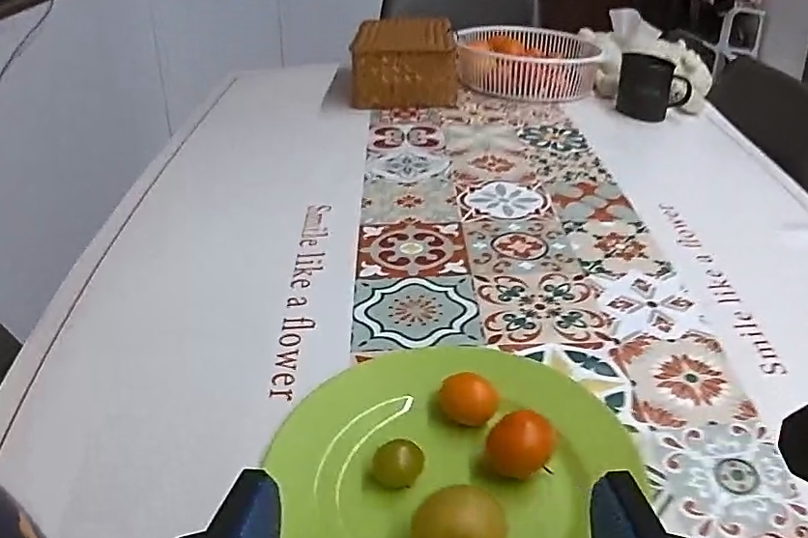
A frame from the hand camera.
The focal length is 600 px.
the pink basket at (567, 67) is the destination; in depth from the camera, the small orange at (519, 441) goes farther
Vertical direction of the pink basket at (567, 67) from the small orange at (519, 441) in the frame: up
